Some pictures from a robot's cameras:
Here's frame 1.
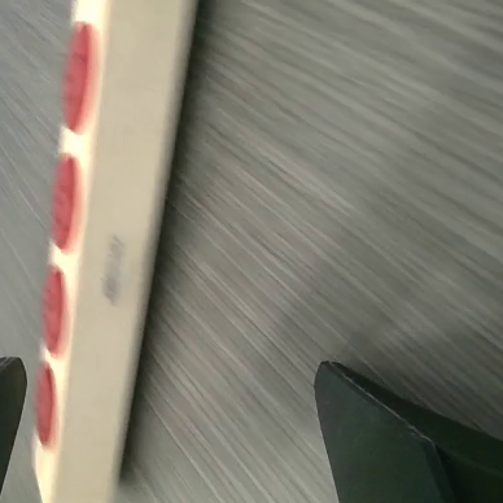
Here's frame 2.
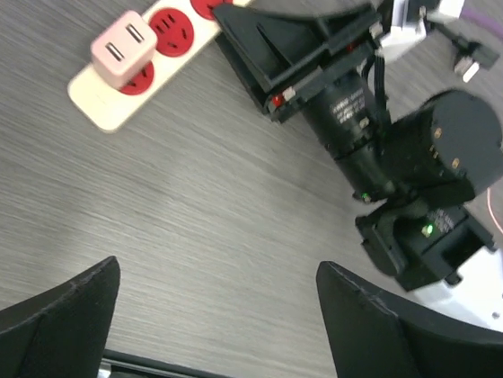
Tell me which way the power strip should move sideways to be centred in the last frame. right
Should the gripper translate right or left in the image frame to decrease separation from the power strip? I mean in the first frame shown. left
